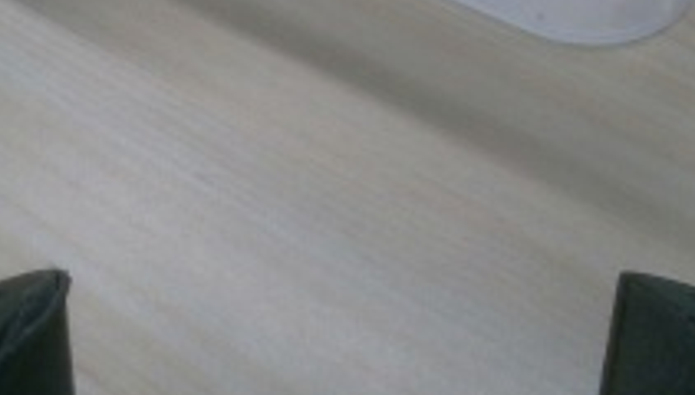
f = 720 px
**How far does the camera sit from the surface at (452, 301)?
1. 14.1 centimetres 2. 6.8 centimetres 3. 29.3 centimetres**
1

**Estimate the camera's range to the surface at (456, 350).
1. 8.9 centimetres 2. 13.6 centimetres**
2

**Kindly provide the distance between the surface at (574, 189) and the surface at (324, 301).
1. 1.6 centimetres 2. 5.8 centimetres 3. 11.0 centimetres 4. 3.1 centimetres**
2

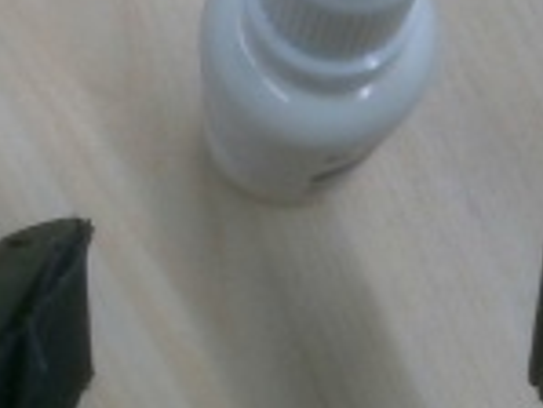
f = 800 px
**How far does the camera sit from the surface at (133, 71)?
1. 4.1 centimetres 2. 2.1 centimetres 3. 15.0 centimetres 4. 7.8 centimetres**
3

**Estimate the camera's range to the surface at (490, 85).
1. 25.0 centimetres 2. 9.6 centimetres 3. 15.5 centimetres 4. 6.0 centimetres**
3

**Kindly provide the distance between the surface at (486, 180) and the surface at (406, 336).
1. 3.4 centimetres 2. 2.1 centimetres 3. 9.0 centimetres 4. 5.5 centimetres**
1

